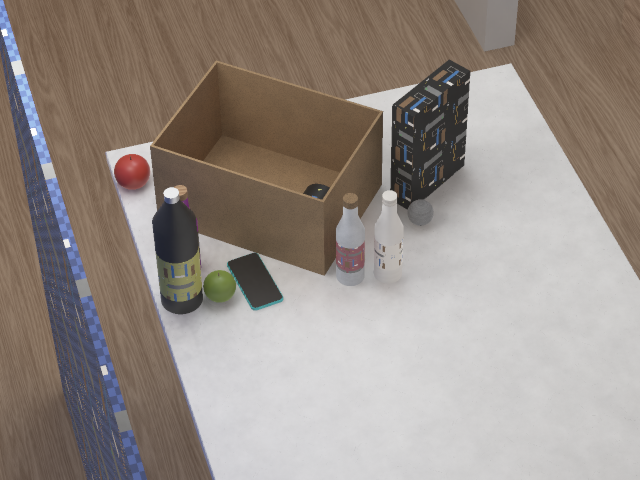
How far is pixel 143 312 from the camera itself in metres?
4.755

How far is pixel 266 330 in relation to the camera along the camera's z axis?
11.976 ft

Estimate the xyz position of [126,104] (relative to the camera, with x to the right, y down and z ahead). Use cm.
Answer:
(-57.9, -40.6, 532.8)

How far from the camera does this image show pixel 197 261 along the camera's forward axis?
3608mm

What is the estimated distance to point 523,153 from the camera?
400.4cm

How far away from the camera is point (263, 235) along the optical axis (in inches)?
147.65

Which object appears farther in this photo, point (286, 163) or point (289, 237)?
point (286, 163)

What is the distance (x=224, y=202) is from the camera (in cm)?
373.2

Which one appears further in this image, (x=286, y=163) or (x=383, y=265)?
(x=286, y=163)

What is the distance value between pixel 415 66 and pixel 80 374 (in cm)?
216.8

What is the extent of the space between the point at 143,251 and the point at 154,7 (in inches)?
78.44

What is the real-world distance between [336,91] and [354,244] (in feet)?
5.825

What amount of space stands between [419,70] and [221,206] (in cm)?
180.5

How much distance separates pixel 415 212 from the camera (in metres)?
3.814

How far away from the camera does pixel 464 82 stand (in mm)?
3781

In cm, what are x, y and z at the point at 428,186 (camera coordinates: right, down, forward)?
(23.7, -11.7, 388.9)
